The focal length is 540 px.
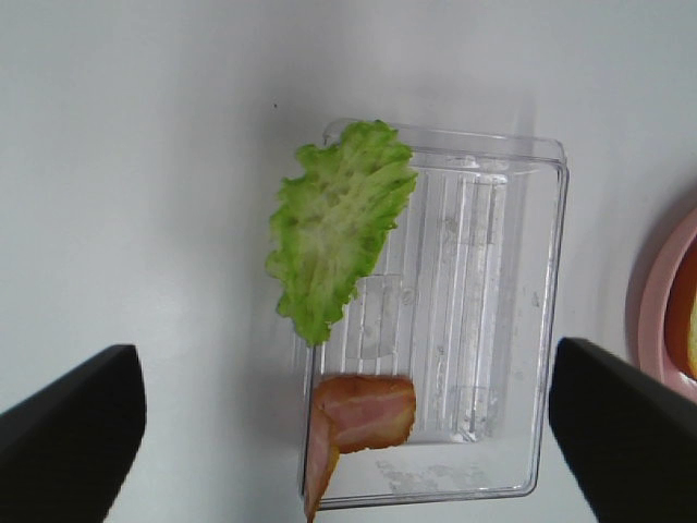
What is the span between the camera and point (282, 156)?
0.303 m

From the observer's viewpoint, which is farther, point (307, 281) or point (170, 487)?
point (170, 487)

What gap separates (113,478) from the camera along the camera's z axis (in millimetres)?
104

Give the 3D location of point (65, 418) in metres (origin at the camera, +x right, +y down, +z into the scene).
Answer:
(-0.045, 0.029, 0.088)

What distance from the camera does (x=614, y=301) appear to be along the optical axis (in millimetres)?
363

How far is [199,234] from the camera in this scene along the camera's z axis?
296 mm

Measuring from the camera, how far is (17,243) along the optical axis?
0.276m

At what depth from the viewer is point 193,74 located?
28.9 centimetres

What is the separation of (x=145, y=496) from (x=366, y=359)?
0.144 meters

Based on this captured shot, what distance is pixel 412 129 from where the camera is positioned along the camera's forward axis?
32.0 centimetres

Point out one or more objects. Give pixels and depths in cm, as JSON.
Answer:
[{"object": "lettuce leaf", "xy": [337, 222], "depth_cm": 26.4}]

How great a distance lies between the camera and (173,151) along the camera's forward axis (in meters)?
0.290

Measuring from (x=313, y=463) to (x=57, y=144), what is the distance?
0.204 metres

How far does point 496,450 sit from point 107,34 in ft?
1.101

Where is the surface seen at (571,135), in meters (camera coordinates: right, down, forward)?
(0.143, -0.065, 0.344)

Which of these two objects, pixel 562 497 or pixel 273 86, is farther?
pixel 562 497

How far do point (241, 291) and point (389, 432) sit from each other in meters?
0.124

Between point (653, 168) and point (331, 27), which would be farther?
point (653, 168)
